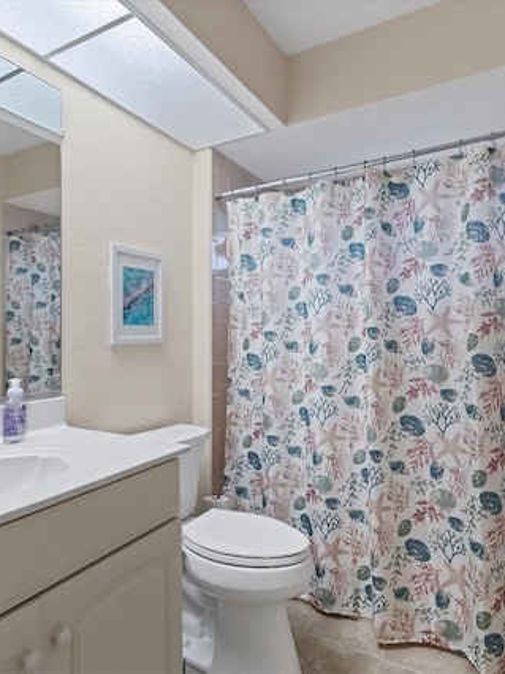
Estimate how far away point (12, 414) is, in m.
1.340
